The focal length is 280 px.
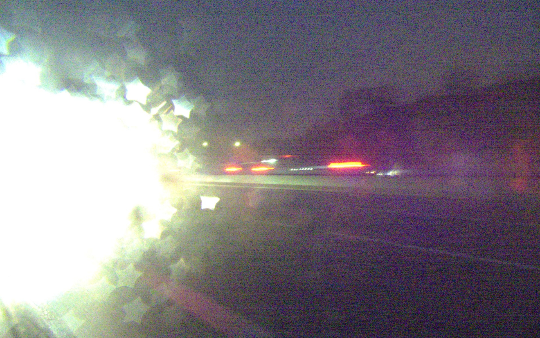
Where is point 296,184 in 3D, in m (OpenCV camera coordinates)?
(1.99, 1.00, 18.23)

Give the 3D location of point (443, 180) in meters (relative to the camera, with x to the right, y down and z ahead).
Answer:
(7.87, 0.51, 12.42)

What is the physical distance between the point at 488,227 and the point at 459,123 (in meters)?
39.5

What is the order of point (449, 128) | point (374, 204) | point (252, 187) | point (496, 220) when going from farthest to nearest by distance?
point (449, 128) > point (252, 187) > point (374, 204) > point (496, 220)

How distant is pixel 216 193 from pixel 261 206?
7424 mm

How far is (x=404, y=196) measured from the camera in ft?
43.8

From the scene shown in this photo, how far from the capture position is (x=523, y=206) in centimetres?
937

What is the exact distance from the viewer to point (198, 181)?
26772mm

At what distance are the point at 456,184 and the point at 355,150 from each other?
140ft

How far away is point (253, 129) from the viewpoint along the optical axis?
6.94 ft

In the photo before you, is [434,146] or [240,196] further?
[434,146]

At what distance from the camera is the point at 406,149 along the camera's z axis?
44.6 meters

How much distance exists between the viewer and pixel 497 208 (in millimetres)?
9082

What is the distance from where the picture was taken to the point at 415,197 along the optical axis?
13105 millimetres

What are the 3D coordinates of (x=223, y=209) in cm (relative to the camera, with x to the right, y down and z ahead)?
(-156, 148, 1044)

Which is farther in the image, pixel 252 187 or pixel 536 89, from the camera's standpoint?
pixel 536 89

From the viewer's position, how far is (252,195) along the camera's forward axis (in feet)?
51.3

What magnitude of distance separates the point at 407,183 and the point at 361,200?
3.00 m

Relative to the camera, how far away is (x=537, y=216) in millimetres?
7552

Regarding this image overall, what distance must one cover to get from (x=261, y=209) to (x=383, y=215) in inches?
157

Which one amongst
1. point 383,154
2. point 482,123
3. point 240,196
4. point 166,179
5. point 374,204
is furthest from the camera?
point 383,154

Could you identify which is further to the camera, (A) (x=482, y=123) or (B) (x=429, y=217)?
(A) (x=482, y=123)

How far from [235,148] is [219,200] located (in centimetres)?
4329
